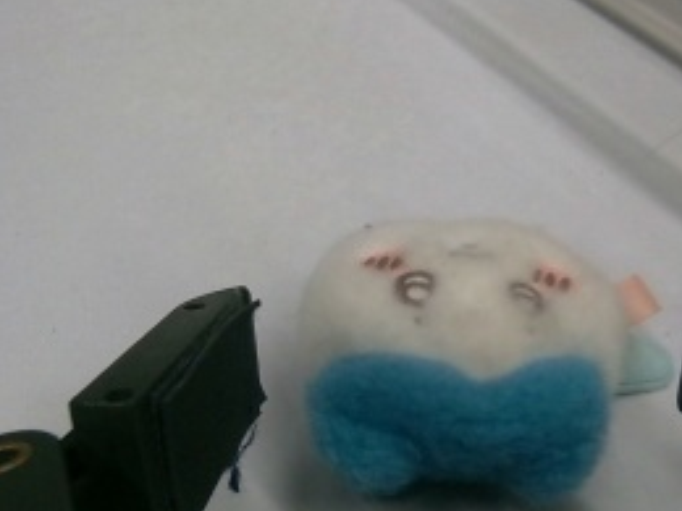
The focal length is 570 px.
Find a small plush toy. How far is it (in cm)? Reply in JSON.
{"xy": [465, 357], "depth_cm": 9.9}
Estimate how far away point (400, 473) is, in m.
0.100
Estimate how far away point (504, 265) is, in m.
0.110
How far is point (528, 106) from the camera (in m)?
0.193
